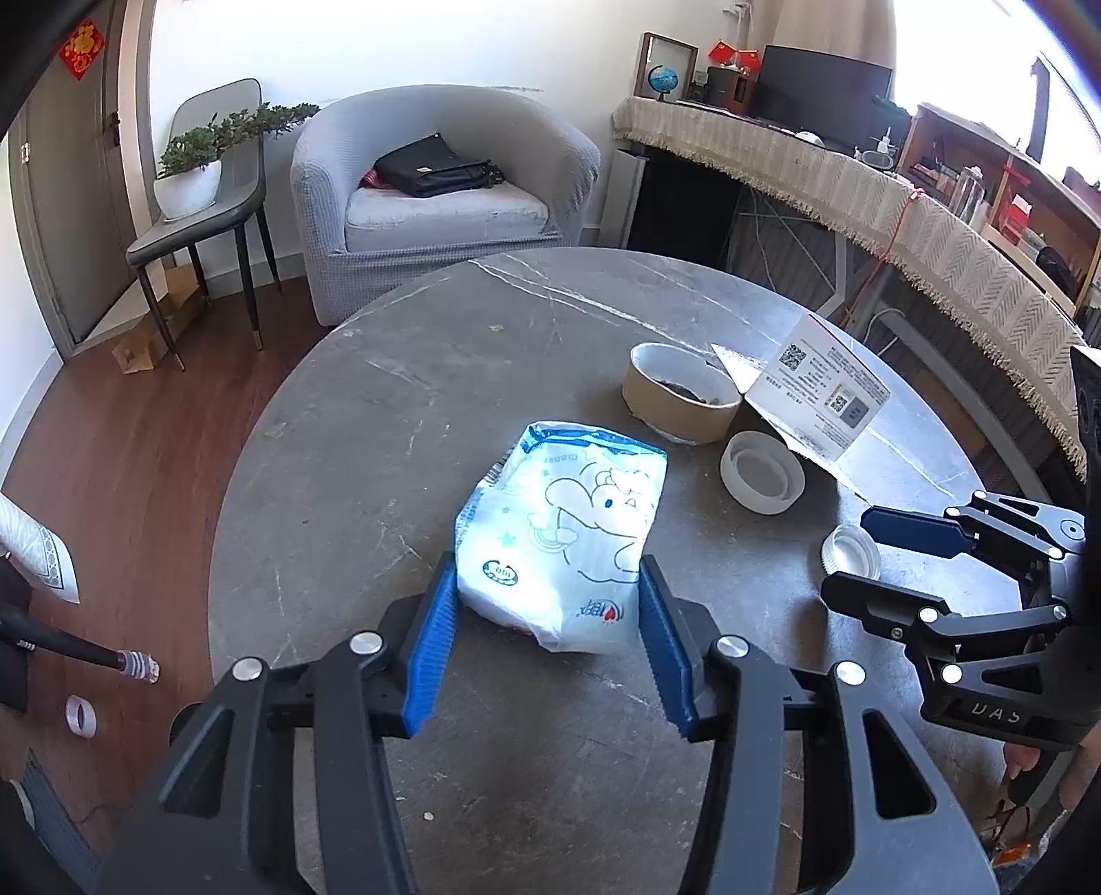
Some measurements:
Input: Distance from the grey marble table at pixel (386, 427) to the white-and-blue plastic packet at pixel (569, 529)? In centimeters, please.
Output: Approximately 9.4 centimeters
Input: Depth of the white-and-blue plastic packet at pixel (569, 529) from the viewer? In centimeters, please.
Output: Approximately 12.7 centimeters
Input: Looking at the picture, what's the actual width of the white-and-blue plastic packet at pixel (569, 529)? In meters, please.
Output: Approximately 0.058 meters
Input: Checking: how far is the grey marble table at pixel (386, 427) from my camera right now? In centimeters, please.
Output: Approximately 17.1 centimeters
